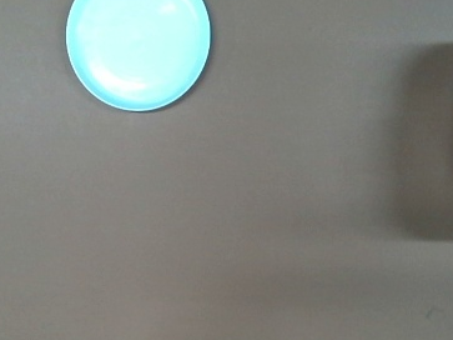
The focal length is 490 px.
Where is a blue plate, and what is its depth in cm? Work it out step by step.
Pixel: (137, 31)
Opposite edges: (66, 35), (210, 35)
Span in the image = 210 - 66 = 144 px
Real span ≈ 18.4 cm
Depth = focal length * real span / span in the image = 490 * 18.4 / 144 = 62.6 cm
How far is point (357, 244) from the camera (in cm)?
66.5
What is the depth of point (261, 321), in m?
0.692
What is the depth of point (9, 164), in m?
0.670
